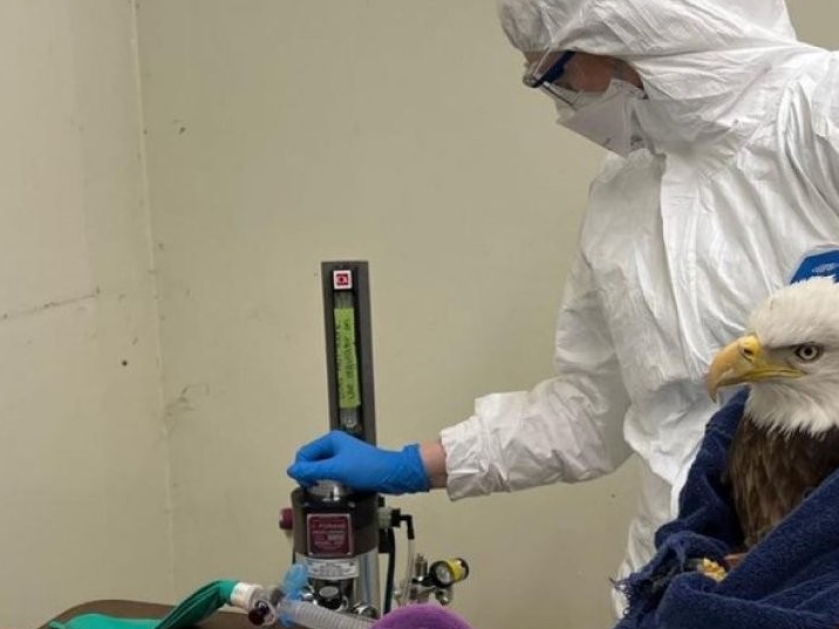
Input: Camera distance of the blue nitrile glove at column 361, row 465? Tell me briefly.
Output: 1.64 m or so.
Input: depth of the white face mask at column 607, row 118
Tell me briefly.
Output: It's about 1.54 m away.
